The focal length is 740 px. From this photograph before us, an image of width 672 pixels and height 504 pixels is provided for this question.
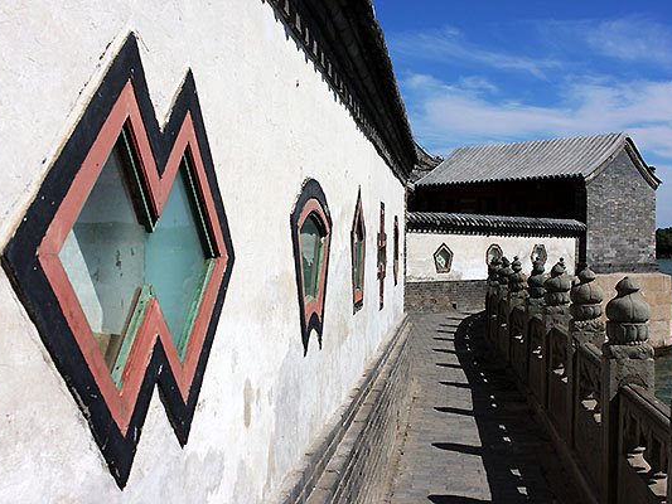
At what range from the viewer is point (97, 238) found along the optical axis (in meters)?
1.64

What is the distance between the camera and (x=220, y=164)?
234cm

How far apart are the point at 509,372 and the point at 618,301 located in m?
6.66

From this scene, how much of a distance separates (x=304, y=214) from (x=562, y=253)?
25.9 meters

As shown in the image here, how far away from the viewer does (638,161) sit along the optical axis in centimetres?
3263

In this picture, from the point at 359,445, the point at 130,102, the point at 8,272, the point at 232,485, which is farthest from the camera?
the point at 359,445

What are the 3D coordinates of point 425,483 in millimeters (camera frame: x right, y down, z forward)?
(796, 2057, 6536)

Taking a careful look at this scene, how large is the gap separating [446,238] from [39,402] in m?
22.1

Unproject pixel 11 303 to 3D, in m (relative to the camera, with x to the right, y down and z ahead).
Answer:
(-0.57, 0.09, 1.29)

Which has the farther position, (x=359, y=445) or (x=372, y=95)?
(x=372, y=95)

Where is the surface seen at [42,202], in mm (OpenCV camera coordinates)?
(-535, -91, 1341)

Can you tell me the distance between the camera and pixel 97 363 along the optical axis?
1.57m

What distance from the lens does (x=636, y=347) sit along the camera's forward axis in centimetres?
492

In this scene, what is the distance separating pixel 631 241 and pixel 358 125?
2847cm

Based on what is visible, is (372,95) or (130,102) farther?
(372,95)

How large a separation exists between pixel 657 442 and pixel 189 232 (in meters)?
3.27

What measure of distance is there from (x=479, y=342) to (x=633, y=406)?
1099 centimetres

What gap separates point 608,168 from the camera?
31.1 m

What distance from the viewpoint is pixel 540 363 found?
8724 mm

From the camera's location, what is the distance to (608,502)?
5012 mm

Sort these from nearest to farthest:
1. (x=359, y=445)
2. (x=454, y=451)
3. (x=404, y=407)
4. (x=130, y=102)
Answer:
(x=130, y=102), (x=359, y=445), (x=454, y=451), (x=404, y=407)

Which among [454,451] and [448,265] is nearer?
[454,451]

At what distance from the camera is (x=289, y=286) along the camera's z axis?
3.42 meters
